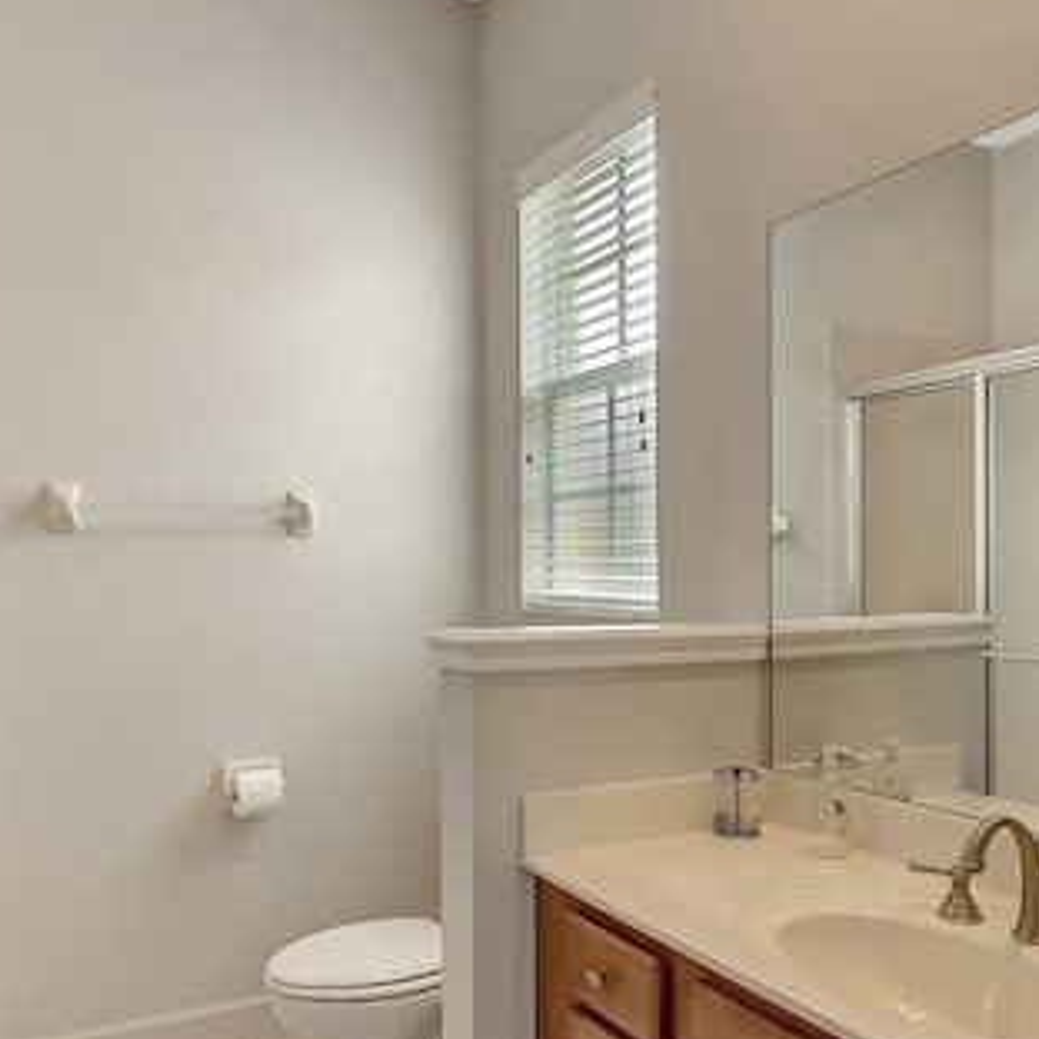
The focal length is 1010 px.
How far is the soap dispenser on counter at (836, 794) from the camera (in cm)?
171.6
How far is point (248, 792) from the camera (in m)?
2.60
